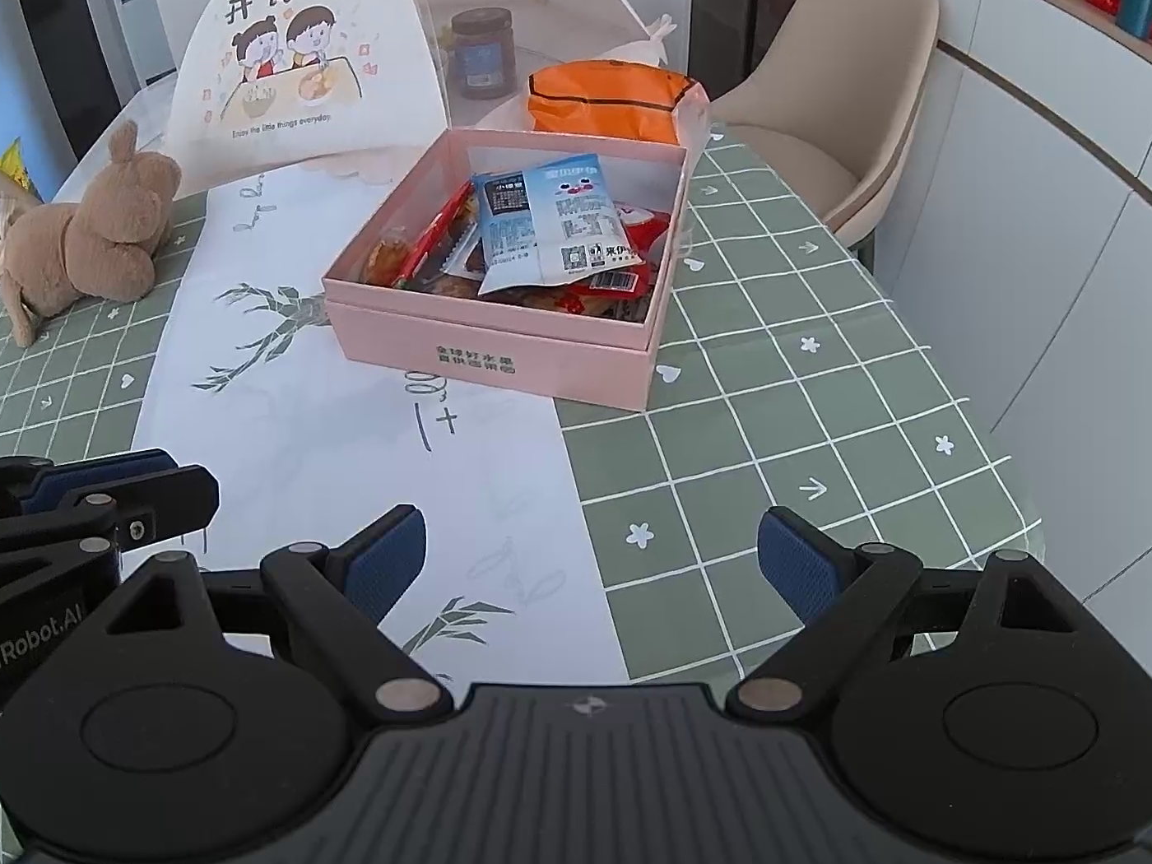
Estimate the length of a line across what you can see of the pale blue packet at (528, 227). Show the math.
Actual span ≈ 8.4 cm
Opposite edges: (481, 237), (616, 210)
Span in the image = √((616 − 481)² + (237 − 210)²) = 138 px
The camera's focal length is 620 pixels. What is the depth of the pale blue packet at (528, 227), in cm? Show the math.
Depth = focal length × actual span / span in the image = 620 × 8.4 / 138 = 37.7 cm
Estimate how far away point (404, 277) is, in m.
0.36
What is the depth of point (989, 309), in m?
1.01
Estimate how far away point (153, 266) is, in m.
0.48
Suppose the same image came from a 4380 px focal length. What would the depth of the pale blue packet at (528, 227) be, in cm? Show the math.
Depth = focal length × actual span / span in the image = 4380 × 8.4 / 138 = 266.6 cm
